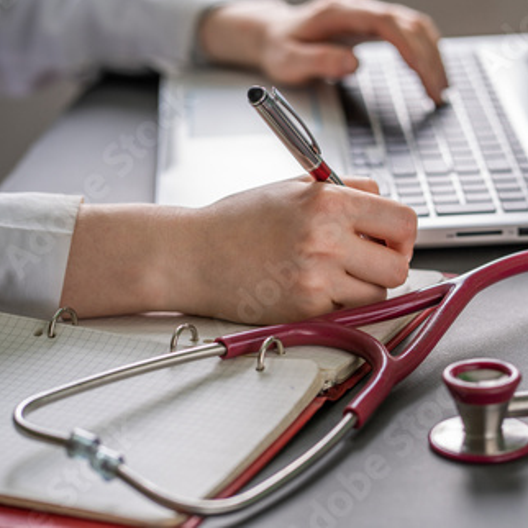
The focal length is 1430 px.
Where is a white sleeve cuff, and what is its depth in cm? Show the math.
Location: (22, 251)
Edge pixels: (5, 310), (38, 194)
Span in the image = √((38 − 5)² + (310 − 194)²) = 121 px
Actual span ≈ 5.7 cm
Distance from the camera = focal length × actual span / span in the image = 1430 × 5.7 / 121 = 67.4 cm
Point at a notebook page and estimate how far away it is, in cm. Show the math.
Location: (223, 328)
Edge pixels: (86, 325), (410, 318)
Span in the image = √((410 − 86)² + (325 − 318)²) = 324 px
Actual span ≈ 14.8 cm
Distance from the camera = focal length × actual span / span in the image = 1430 × 14.8 / 324 = 65.3 cm
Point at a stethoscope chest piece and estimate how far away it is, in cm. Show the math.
Location: (482, 415)
Edge pixels: (479, 359), (486, 463)
Span in the image = √((486 − 479)² + (463 − 359)²) = 104 px
Actual span ≈ 4.1 cm
Distance from the camera = focal length × actual span / span in the image = 1430 × 4.1 / 104 = 56.4 cm
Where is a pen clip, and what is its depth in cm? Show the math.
Location: (297, 120)
Edge pixels: (273, 87), (318, 154)
Span in the image = √((318 − 273)² + (154 − 87)²) = 81 px
Actual span ≈ 3.6 cm
Distance from the camera = focal length × actual span / span in the image = 1430 × 3.6 / 81 = 63.6 cm
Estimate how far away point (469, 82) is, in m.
0.96
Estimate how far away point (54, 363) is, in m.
0.62
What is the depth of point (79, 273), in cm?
67.4
